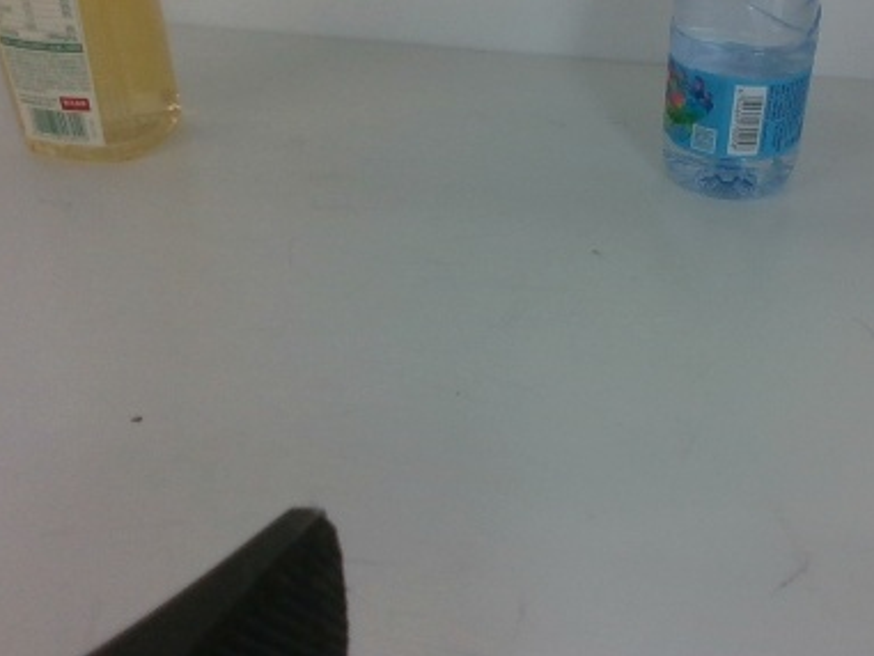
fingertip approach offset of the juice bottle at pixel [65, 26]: 35 cm
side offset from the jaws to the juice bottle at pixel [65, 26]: Left by 23 cm
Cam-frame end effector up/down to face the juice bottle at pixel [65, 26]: Up
